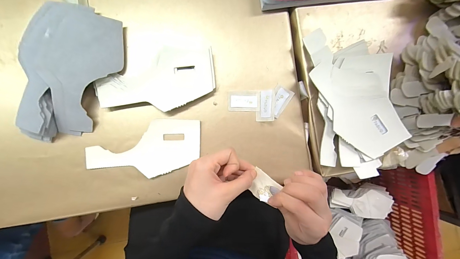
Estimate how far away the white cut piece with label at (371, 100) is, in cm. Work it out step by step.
Edge pixels: (355, 56), (378, 157)
Actual size ≈ 17.0 cm
Size in pixels = √((378 - 355)² + (157 - 56)²) = 104 px
Focal length ≈ 200 px
Depth = focal length × actual size / size in pixels = 200 × 17.0 / 104 = 32.7 cm
